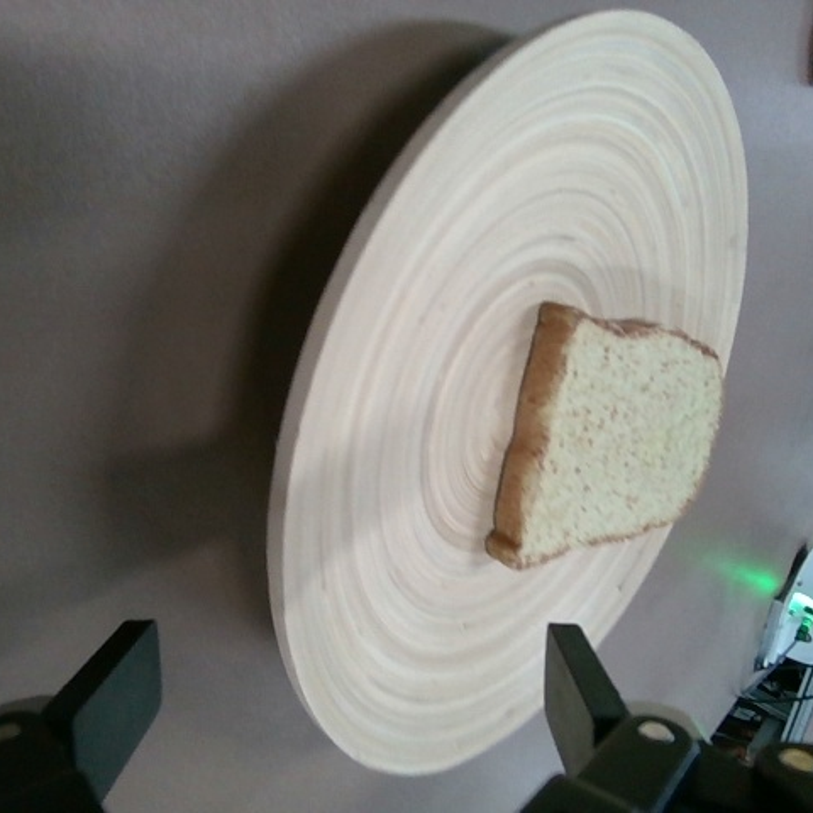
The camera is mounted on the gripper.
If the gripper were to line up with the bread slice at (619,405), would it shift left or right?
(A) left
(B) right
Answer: B
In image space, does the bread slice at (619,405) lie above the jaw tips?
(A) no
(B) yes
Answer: B
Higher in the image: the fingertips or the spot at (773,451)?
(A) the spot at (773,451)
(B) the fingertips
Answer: A
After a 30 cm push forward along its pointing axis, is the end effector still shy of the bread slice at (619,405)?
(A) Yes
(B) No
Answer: B
